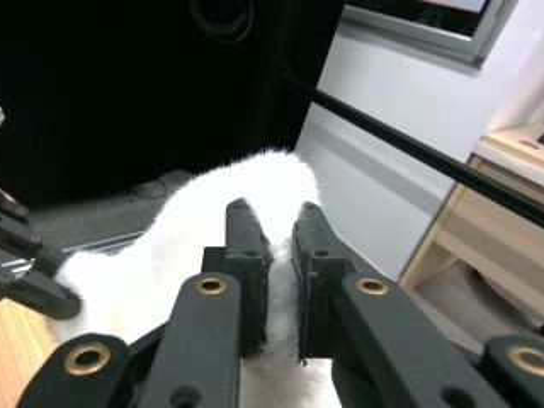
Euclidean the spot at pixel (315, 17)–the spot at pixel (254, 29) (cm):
29
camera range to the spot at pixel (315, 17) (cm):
123
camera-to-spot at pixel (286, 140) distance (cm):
147
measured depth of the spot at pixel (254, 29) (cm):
142
